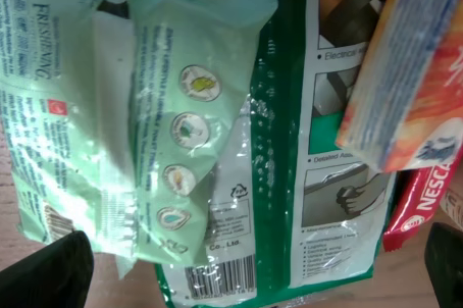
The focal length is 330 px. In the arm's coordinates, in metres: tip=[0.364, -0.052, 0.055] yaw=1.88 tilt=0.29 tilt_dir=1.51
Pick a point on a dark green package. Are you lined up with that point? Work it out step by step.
Dark green package: at (299, 203)
Going straight down, the gripper lands at: (219, 159)
Offset right in the picture ≈ 0.038 m
Offset up in the picture ≈ -0.032 m
Picture right, in the arm's axes = (cos(yaw), sin(yaw)) = (cos(1.88), sin(1.88)) = (-0.304, 0.953)
Picture up, in the arm's axes = (-sin(yaw), cos(yaw)) = (-0.953, -0.304)
Move = offset right × picture right + offset up × picture up = 0.038 × (-0.304, 0.953) + (-0.032) × (-0.953, -0.304) = (0.019, 0.046) m
Target = tip + move = (0.364, -0.052) + (0.019, 0.046) = (0.383, -0.006) m
Distance to move = √(0.019² + 0.046²) = 0.050 m
Lined up (within 0.02 m)? 0.050 ≥ 0.02, so no
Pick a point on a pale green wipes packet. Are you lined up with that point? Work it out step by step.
Pale green wipes packet: at (58, 67)
Going straight down, the gripper lands at: (219, 159)
Offset right in the picture ≈ -0.044 m
Offset up in the picture ≈ 0.049 m
Picture right, in the arm's axes = (cos(yaw), sin(yaw)) = (cos(1.88), sin(1.88)) = (-0.304, 0.953)
Picture up, in the arm's axes = (-sin(yaw), cos(yaw)) = (-0.953, -0.304)
Move = offset right × picture right + offset up × picture up = -0.044 × (-0.304, 0.953) + 0.049 × (-0.953, -0.304) = (-0.033, -0.057) m
Target = tip + move = (0.364, -0.052) + (-0.033, -0.057) = (0.331, -0.109) m
Distance to move = √((-0.033)² + (-0.057)²) = 0.066 m
Lined up (within 0.02 m)? 0.066 ≥ 0.02, so no
